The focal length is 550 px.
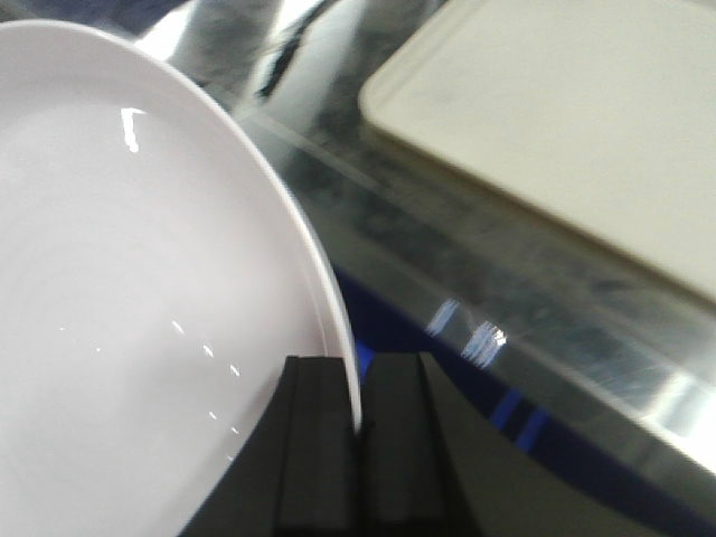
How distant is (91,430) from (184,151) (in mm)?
89

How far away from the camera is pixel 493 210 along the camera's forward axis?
1.145 ft

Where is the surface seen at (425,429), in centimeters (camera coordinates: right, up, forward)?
(1.2, -3.0, 9.3)

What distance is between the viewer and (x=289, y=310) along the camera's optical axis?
0.146 metres

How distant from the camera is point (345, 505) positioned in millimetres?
76

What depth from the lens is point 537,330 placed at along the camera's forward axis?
301 mm

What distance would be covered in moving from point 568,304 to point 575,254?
0.035m

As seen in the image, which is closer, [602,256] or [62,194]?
[62,194]

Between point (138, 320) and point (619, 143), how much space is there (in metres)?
0.319

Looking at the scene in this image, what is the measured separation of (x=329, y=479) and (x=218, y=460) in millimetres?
84

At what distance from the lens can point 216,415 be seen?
0.156 meters

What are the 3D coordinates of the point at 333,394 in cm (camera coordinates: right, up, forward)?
(-0.4, -2.6, 10.0)

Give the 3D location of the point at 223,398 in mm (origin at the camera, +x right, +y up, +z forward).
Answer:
(-37, -42, 155)

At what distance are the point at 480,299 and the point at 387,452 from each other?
234 mm

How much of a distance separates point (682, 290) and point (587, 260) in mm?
52

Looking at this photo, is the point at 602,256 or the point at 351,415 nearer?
the point at 351,415

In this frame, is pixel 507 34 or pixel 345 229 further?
pixel 507 34

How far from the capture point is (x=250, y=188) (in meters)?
0.144

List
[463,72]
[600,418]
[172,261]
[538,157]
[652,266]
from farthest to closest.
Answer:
[463,72] → [538,157] → [652,266] → [600,418] → [172,261]

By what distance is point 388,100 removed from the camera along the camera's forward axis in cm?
41.0

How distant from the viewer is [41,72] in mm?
150

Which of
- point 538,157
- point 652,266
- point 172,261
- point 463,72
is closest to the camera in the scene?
point 172,261

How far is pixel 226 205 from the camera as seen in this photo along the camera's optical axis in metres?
0.148
